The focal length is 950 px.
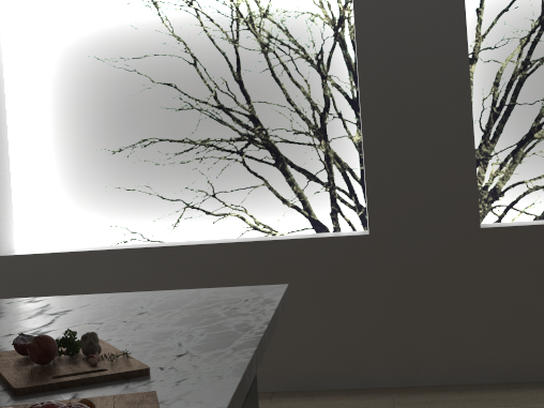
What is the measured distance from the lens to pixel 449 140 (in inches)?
168

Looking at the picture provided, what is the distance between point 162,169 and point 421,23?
1.48 meters

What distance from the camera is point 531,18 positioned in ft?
15.1

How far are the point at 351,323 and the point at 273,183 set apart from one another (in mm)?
838

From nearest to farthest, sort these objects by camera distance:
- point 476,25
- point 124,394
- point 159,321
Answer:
point 124,394
point 159,321
point 476,25

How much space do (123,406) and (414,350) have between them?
323cm

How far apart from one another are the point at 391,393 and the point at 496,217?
105 centimetres

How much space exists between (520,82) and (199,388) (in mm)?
3551

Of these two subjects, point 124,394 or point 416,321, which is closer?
point 124,394

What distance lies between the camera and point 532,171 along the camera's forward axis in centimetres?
464

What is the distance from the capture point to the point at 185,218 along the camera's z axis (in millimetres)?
4796

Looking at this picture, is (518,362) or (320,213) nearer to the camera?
(518,362)

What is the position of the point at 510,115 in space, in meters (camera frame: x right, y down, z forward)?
(1.15, -0.43, 4.63)

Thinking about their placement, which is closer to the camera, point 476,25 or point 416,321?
point 416,321

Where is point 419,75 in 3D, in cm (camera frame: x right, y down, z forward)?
(66, -58, 426)

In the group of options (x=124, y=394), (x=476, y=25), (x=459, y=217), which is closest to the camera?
(x=124, y=394)

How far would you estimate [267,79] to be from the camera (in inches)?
186

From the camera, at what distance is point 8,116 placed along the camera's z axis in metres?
4.85

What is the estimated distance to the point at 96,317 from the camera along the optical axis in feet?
7.14

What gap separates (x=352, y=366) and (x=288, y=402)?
0.37m

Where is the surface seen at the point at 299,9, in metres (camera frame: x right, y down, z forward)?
(0.14, -0.97, 4.69)

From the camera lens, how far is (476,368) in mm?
4306

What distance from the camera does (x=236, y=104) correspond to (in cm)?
474
